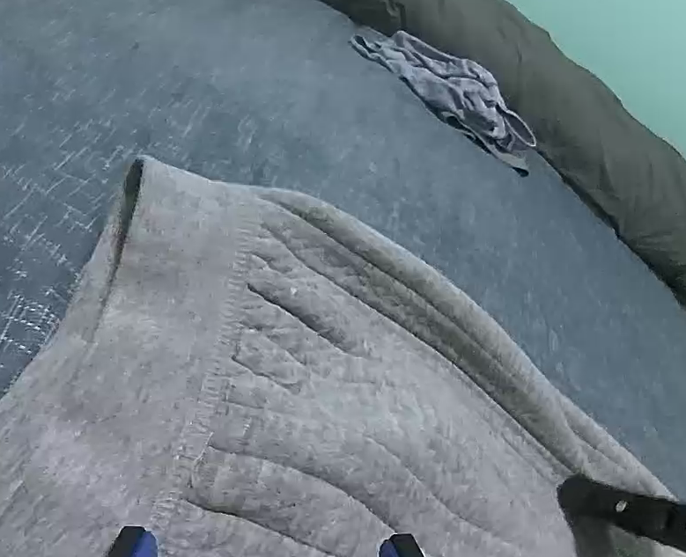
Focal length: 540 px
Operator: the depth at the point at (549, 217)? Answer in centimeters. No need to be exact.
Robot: 66 centimeters, roughly.
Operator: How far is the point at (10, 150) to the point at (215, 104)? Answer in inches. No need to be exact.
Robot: Somewhere around 6 inches.
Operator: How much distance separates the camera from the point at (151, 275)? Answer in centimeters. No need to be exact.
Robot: The point at (151, 275) sits about 17 centimeters away.
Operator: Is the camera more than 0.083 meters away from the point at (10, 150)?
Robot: yes
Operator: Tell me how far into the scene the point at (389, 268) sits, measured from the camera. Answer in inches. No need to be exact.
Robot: Estimated at 9 inches.
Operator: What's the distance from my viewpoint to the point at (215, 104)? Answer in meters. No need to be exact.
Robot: Somewhere near 0.33 meters.
